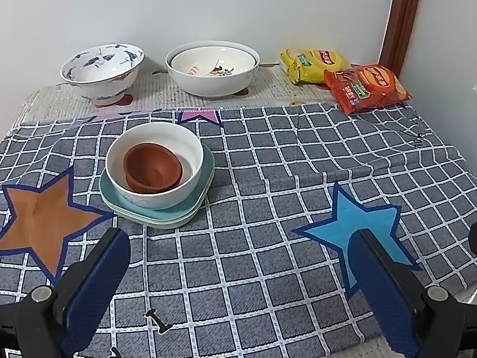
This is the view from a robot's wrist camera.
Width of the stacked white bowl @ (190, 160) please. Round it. 12 centimeters wide.
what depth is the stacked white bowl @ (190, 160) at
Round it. The stacked white bowl @ (190, 160) sits about 37 centimeters away.
